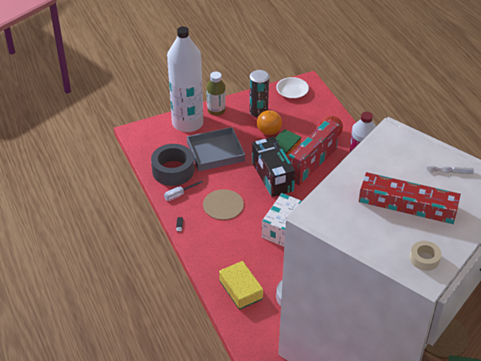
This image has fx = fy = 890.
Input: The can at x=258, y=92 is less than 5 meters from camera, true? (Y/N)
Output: Y.
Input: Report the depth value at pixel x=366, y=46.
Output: Approx. 3.86 meters.
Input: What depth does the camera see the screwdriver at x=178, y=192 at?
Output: Approx. 2.27 meters.
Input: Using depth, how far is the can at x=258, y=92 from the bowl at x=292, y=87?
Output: Approx. 0.19 meters.
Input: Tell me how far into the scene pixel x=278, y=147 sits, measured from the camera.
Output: Approx. 2.30 meters.
